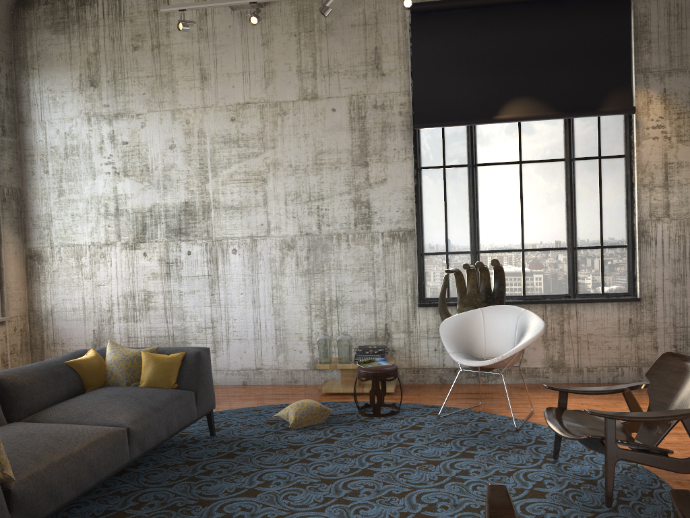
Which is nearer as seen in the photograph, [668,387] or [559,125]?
[668,387]

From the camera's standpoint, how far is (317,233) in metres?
7.35

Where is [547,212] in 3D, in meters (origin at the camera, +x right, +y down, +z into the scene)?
(2.39, -0.77, 7.04)

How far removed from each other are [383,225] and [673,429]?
3.71 metres

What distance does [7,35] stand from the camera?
306 inches

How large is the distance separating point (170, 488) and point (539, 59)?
592 centimetres

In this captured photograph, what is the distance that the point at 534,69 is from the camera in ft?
22.6

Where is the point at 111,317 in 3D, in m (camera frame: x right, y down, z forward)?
(-3.05, 0.51, 7.81)

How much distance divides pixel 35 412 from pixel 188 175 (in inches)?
158

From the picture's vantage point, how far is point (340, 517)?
3.60 metres

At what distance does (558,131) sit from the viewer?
22.9 ft

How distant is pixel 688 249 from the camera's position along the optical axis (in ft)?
22.1

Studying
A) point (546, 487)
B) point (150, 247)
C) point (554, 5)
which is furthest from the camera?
point (150, 247)

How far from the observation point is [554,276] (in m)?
7.05

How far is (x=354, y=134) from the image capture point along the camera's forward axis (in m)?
7.23

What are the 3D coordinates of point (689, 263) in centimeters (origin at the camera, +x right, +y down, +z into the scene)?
(388, -17, 673)

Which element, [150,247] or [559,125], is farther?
[150,247]

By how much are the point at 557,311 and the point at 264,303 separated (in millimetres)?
3527

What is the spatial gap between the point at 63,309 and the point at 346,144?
4312 millimetres

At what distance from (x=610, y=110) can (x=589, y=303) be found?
2.17 meters

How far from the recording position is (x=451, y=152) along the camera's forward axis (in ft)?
23.5

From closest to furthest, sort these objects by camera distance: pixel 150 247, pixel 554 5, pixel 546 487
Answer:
pixel 546 487, pixel 554 5, pixel 150 247
